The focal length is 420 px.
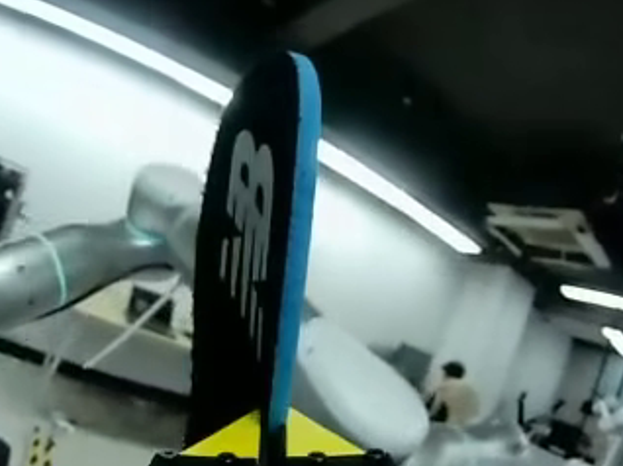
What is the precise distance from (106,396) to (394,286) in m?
2.94

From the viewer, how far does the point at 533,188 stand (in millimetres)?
3112

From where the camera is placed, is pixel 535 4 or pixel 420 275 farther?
pixel 420 275

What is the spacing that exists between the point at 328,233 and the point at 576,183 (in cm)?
225.1

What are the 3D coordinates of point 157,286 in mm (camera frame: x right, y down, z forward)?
(-1166, 405, 2975)

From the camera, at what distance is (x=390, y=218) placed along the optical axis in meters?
4.16

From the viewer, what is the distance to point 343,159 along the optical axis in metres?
3.48

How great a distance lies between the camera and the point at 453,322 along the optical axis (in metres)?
4.73

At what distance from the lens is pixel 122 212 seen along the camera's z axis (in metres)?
2.83

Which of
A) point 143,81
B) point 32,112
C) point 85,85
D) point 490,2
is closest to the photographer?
point 490,2

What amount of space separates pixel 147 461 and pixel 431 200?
3.27 m

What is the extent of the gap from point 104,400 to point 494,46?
3.75 metres

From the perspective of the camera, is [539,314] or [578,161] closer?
[578,161]

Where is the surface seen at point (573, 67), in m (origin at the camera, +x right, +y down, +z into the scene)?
(1.735, -1.104, 2.173)

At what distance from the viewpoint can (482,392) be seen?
4.45 meters

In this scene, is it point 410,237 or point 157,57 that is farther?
point 410,237

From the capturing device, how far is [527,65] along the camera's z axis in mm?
2402

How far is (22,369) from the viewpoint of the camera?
7.828 feet

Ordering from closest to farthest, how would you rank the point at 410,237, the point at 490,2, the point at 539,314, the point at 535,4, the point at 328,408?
the point at 328,408 → the point at 535,4 → the point at 490,2 → the point at 410,237 → the point at 539,314

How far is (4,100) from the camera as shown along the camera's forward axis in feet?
7.50

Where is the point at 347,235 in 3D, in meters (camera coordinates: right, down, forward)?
(0.342, 0.027, 3.894)

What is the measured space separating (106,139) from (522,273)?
4678 millimetres

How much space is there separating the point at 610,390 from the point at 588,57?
536.8cm
